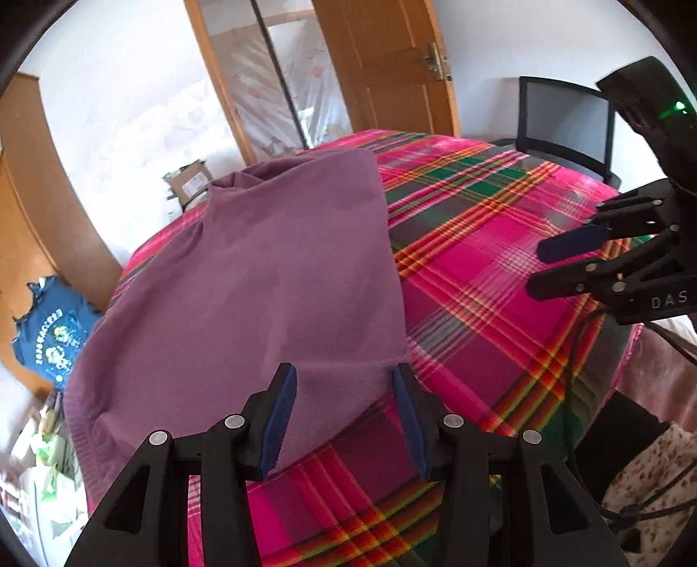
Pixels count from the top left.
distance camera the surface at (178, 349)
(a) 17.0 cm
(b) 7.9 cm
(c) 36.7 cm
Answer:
a
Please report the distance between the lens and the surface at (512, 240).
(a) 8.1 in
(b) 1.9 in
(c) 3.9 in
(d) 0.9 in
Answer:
a
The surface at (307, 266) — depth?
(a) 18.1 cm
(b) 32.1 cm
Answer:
a
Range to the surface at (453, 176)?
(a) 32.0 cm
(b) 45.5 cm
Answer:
a
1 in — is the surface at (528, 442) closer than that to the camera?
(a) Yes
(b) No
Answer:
b
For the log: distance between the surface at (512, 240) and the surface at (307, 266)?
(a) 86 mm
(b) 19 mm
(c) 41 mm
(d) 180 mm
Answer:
d
